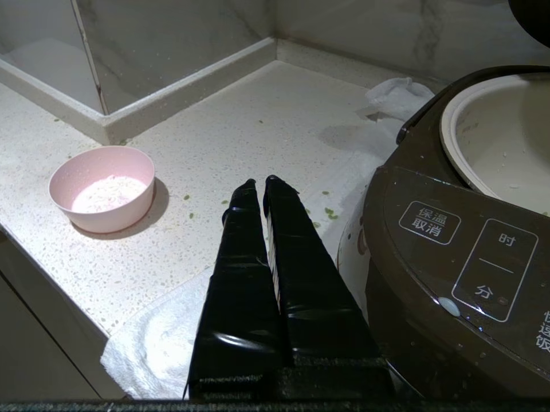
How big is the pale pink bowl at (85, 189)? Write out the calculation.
True size ≈ 12.3 cm
Edge pixels: (48, 189), (153, 189)
Size in pixels = 153 - 48 = 105 px
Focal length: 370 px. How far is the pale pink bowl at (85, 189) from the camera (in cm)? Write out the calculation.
Distance = focal length * true size / size in pixels = 370 * 12.3 / 105 = 43.3 cm
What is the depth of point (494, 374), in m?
0.12
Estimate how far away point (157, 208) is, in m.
0.45
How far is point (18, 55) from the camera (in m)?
0.61
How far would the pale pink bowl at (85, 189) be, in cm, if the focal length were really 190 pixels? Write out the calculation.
Distance = focal length * true size / size in pixels = 190 * 12.3 / 105 = 22.3 cm
